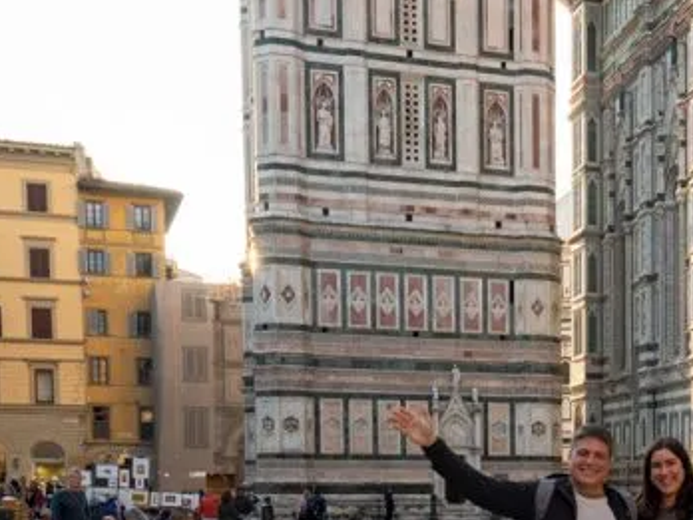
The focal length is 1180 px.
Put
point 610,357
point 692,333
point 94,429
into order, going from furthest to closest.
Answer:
1. point 94,429
2. point 610,357
3. point 692,333

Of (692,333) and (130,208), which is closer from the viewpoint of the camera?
(692,333)

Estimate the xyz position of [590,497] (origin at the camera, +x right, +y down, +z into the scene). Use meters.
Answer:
(1.01, 0.97, 4.76)

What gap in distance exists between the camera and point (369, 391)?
39.6m

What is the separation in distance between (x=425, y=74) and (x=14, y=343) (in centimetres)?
2530

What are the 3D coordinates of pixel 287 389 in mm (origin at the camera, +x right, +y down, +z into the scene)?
(-1847, 4228, 38631)

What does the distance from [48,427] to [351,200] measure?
22893mm

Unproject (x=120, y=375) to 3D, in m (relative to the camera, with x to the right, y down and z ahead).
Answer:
(-11.58, 6.03, 62.29)

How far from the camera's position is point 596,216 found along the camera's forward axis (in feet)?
163

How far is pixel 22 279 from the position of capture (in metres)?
56.0

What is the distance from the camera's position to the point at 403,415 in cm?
515

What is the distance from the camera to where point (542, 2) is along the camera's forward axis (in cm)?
4208

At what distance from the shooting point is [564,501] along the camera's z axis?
15.5 ft

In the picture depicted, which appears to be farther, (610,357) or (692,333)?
(610,357)

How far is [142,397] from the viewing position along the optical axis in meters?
62.4

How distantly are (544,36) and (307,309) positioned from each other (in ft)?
42.8

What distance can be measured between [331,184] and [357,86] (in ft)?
11.3

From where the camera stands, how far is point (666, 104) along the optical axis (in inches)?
1683

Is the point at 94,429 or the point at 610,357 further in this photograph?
the point at 94,429

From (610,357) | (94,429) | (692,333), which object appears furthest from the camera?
(94,429)

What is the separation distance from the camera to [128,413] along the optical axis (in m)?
62.2

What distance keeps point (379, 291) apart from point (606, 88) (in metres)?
15.7

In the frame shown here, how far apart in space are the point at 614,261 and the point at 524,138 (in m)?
8.81
